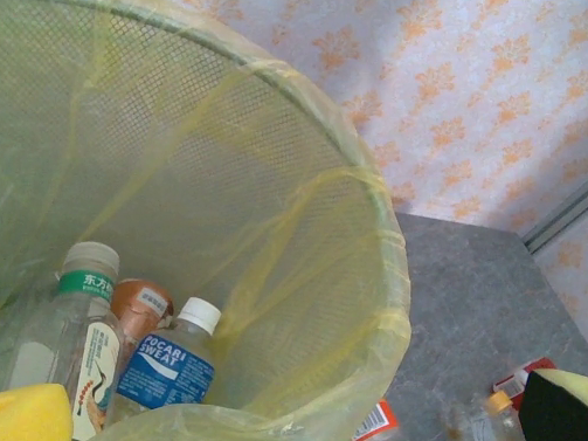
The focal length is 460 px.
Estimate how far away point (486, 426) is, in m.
0.505
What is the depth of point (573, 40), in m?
0.561
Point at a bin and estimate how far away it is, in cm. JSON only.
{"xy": [110, 117], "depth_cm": 30.1}
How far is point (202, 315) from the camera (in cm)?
36.2
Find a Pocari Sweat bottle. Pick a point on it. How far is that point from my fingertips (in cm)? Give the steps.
Where the fingertips would meet: at (293, 394), depth ≈ 9.4 cm
Pocari Sweat bottle: at (170, 370), depth ≈ 32.6 cm
Ahead = object depth - fingertip depth = 32.6 - 9.4 = 23.2 cm
Right of the fingertips ≈ -8.5 cm
Down from the fingertips ≈ 6.9 cm
Straight-line distance = √(ahead² + right² + down²) = √(23.2² + (-8.5)² + 6.9²) = 25.7 cm
